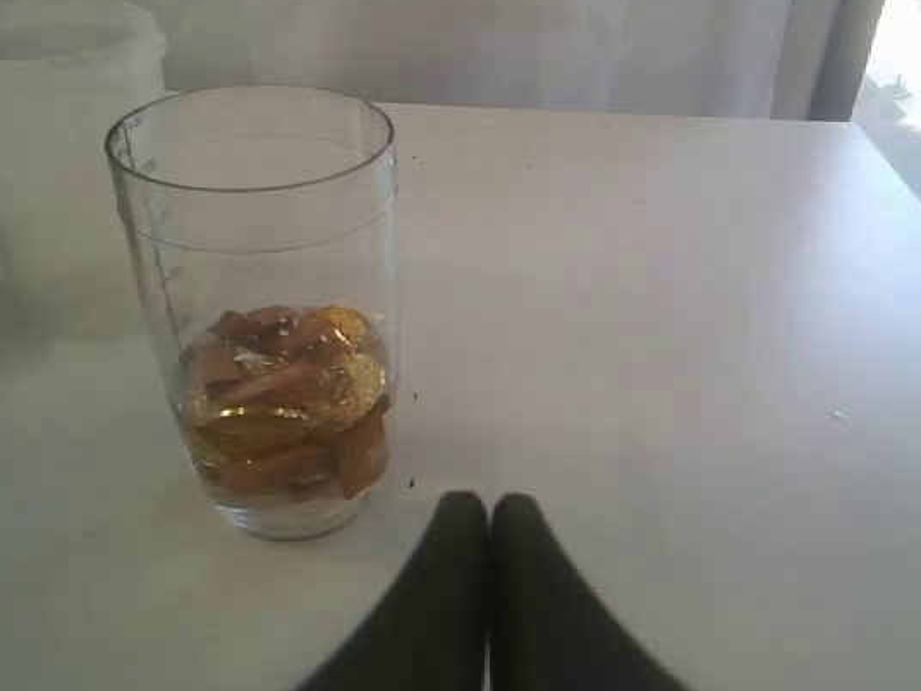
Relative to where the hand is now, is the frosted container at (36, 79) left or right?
left
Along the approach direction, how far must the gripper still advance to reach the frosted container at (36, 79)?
27.5cm
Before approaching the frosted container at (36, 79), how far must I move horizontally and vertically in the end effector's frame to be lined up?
left by 18.2cm, up by 5.7cm
